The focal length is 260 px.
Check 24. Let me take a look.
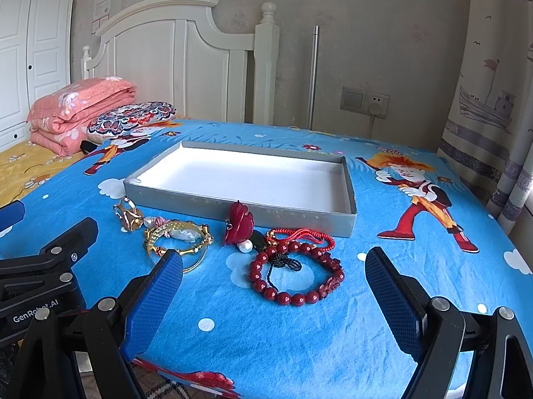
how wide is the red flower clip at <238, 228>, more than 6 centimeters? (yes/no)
No
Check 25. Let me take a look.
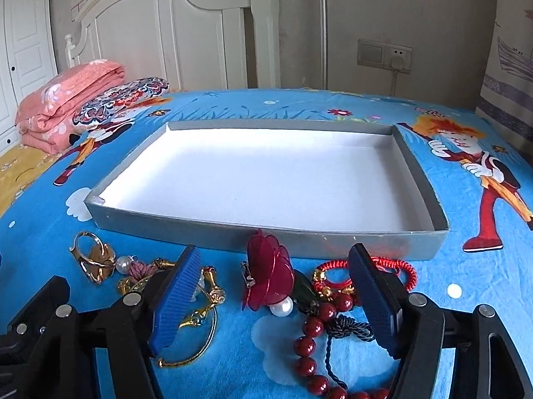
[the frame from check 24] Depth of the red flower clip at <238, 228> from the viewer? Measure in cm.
23.6 centimeters
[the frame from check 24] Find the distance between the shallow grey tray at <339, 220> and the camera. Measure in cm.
26.1 centimeters
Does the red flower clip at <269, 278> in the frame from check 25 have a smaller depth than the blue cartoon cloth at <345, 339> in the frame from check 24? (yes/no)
Yes
